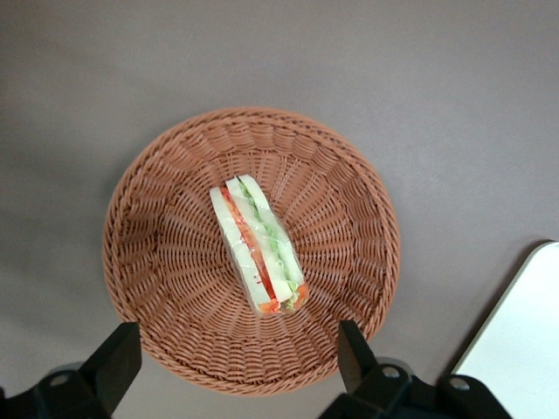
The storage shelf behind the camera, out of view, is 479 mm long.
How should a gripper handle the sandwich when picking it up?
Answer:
Grip it gently by its sides so the soft bread and filling aren't squashed.
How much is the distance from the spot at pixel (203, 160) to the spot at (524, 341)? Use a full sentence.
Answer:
Measured point to point, the spot at pixel (203, 160) and the spot at (524, 341) are 433 millimetres apart.
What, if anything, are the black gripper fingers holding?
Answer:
Nothing
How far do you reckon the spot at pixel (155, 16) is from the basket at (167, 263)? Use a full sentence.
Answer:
From the spot at pixel (155, 16) to the basket at (167, 263) it is 258 millimetres.
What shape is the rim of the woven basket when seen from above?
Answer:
Round
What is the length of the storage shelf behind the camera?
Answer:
The storage shelf is 479 mm long.
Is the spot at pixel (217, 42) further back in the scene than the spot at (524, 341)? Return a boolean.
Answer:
False
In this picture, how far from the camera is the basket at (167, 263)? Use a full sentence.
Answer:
From the viewpoint of this photo, the basket at (167, 263) is 373 millimetres away.
